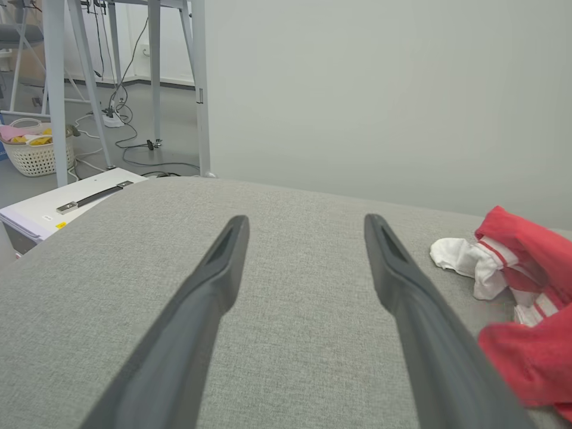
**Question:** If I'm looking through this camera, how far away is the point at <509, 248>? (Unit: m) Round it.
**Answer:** Looks like 0.28 meters.

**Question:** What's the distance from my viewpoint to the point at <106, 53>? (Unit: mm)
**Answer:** I'd say 2353 millimeters.

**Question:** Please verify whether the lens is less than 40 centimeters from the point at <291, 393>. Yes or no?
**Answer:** yes

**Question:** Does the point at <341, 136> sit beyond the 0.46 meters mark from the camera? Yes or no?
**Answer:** yes

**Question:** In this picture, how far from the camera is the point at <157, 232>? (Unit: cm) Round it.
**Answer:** Depth: 35 centimeters.

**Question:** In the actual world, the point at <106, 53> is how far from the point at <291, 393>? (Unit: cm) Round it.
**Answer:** About 299 centimeters, straight-line.

